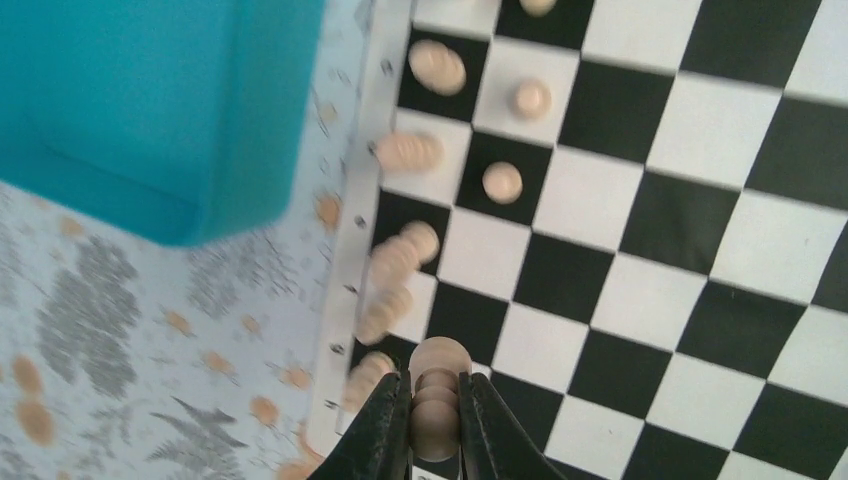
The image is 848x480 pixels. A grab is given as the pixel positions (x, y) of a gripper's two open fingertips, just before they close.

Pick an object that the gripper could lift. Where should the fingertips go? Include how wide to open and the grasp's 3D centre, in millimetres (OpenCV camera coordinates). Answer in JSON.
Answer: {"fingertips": [[416, 85], [420, 209]], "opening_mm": 51, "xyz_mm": [-3, -38, 183]}

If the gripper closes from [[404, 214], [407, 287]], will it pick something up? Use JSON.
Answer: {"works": true}

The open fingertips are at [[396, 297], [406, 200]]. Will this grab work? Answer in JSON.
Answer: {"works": true}

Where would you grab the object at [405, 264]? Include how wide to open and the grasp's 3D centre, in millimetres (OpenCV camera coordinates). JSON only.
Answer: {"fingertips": [[382, 216], [436, 284]], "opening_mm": 38, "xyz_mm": [-7, 5, 190]}

